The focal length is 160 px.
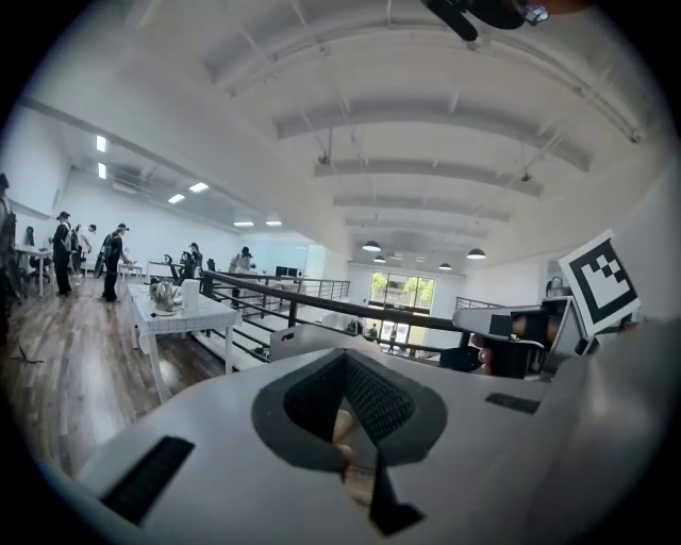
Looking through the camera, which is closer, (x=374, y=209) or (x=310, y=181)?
(x=310, y=181)

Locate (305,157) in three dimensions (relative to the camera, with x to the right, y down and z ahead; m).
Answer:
(-0.813, -2.534, 3.051)

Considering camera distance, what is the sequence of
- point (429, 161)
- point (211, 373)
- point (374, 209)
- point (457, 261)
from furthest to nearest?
point (457, 261)
point (374, 209)
point (429, 161)
point (211, 373)

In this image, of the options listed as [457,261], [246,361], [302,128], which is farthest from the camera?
[457,261]

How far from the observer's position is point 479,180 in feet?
8.586

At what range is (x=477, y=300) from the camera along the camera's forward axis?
5418mm

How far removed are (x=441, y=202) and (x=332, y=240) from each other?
376.5 centimetres

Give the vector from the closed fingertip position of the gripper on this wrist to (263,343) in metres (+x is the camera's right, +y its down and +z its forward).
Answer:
(-0.828, 0.683, 1.372)

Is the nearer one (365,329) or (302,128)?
(302,128)

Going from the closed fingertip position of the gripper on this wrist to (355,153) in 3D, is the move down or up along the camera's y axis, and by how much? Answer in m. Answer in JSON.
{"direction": "up", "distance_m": 2.550}

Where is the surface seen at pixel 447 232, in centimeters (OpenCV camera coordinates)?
(386.5, -146.3, 526.0)

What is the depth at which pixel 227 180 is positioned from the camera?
69.38 inches

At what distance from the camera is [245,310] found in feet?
9.484

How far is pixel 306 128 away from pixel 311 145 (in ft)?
1.830

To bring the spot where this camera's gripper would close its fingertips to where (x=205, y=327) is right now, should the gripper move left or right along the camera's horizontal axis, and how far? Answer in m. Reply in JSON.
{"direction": "left", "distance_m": 1.121}

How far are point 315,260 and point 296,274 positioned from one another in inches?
45.41

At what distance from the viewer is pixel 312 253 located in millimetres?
5906

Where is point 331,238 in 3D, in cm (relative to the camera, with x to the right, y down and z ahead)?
(-40.6, -117.3, 560.8)

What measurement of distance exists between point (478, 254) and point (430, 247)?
8.642 ft

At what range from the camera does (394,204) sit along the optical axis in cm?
459.4

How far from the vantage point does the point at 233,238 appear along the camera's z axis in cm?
608.5

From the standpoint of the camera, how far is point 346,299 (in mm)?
7427

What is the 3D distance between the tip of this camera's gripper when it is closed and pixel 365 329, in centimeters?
753.6

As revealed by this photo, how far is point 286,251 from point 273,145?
3926mm

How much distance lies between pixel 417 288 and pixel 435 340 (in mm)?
2386

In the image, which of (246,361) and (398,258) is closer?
(246,361)

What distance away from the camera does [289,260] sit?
5.795 metres
